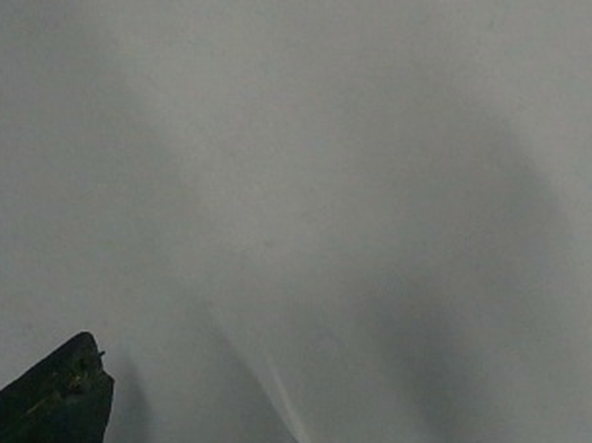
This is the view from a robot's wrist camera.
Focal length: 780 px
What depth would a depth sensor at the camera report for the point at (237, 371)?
Approx. 12.7 cm.

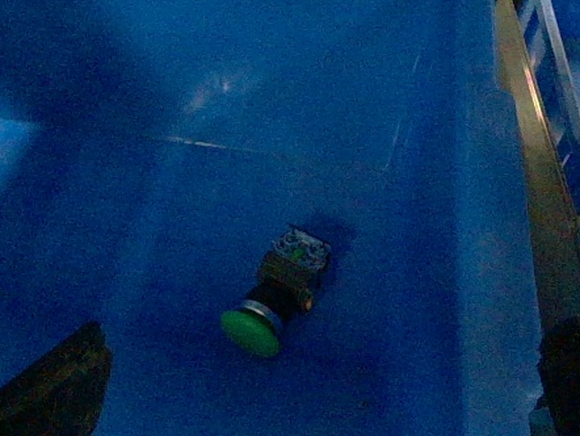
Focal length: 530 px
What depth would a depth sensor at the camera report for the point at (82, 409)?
Approx. 8.7 cm.

